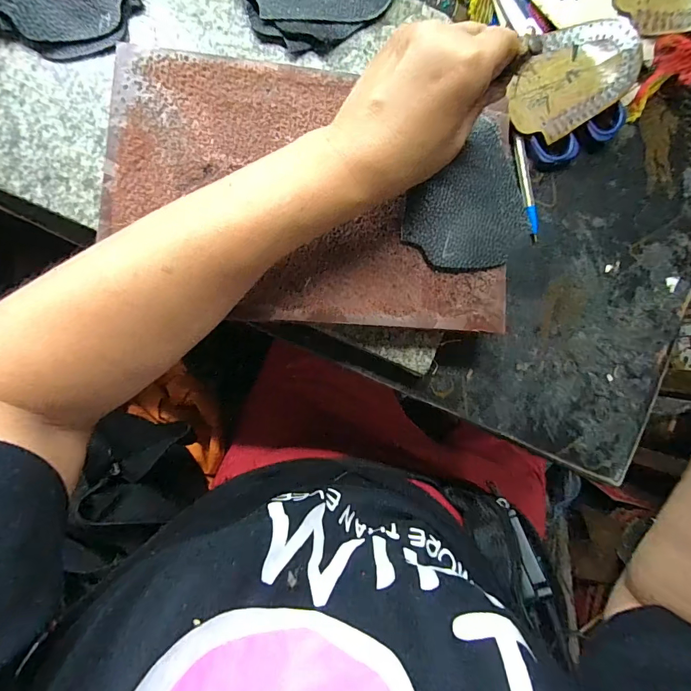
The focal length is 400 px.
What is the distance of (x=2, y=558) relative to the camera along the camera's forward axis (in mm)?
149

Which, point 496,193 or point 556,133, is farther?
point 556,133

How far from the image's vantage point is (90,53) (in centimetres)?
28.6

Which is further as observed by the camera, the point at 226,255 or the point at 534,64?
the point at 534,64

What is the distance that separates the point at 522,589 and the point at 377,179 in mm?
363

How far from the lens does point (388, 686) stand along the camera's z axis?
0.168m

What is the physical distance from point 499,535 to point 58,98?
1.663 ft

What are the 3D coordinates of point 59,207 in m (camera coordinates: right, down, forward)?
(-0.199, -0.096, 0.282)

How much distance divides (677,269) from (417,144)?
0.957ft

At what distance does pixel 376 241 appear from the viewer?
281 millimetres

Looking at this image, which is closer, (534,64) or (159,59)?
(159,59)

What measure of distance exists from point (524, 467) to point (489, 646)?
0.379 metres

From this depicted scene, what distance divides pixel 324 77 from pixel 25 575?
0.321 m

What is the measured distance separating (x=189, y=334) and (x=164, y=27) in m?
0.242

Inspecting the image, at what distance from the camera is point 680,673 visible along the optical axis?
0.710 feet

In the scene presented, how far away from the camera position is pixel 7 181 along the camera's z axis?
0.917 ft

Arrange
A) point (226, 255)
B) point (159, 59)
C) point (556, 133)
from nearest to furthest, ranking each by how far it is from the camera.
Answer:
1. point (226, 255)
2. point (159, 59)
3. point (556, 133)

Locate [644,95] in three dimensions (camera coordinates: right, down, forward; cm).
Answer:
(26.4, -22.1, 34.4)

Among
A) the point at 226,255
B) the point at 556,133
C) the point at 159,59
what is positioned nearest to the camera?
the point at 226,255

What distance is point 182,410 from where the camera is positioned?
0.502 m

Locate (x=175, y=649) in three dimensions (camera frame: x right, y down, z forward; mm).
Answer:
(-67, 120, 163)

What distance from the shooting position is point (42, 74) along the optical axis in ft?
0.928

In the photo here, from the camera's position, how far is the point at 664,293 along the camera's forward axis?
345mm
